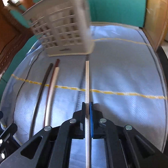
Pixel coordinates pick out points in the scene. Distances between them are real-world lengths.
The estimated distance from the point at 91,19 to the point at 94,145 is 168 cm.
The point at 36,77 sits 19 cm from the camera.
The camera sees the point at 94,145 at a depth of 10 cm.
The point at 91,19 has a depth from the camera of 119 cm.
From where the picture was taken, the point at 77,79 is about 16 cm away.
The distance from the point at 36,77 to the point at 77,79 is 11 cm.
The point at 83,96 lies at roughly 14 cm from the camera.
